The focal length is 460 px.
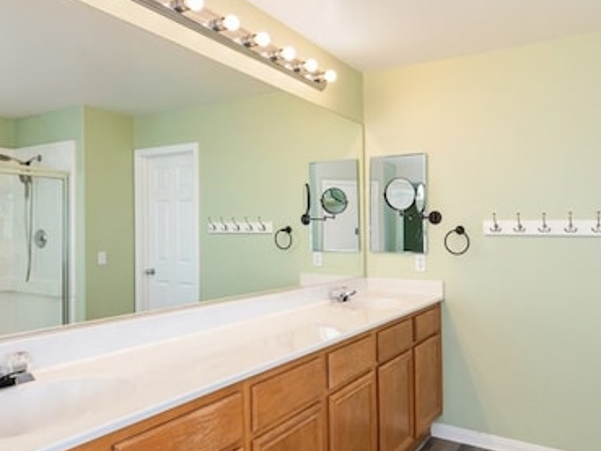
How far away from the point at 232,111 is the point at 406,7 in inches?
37.7

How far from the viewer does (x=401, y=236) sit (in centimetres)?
292

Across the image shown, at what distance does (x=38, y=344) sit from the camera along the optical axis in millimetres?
1480

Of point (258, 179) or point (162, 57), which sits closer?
point (162, 57)

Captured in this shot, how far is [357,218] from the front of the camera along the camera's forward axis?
3008 millimetres

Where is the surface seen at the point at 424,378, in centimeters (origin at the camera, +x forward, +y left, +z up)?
(255, -71, -87)

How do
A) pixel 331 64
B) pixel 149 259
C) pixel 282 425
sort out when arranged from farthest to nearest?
1. pixel 331 64
2. pixel 149 259
3. pixel 282 425

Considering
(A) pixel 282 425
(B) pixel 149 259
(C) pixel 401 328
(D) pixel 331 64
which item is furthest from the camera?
(D) pixel 331 64

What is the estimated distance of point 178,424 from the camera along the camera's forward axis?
123 centimetres

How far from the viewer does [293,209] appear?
2568 millimetres

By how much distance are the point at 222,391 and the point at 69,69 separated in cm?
118

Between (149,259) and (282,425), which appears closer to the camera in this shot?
(282,425)

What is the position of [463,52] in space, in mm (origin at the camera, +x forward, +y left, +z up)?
(2650, -978, 1029)

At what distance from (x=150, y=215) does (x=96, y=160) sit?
11.3 inches

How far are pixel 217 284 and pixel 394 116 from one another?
5.34 feet

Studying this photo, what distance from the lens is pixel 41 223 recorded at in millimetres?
1579

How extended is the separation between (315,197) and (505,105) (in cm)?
123

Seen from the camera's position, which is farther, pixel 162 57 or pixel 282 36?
pixel 282 36

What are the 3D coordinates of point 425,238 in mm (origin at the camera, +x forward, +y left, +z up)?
(2826, -799, -82)

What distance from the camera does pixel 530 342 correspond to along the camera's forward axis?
2497mm

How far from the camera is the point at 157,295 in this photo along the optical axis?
1.86 metres

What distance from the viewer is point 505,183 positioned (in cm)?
257

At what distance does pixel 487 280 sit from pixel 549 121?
97 cm
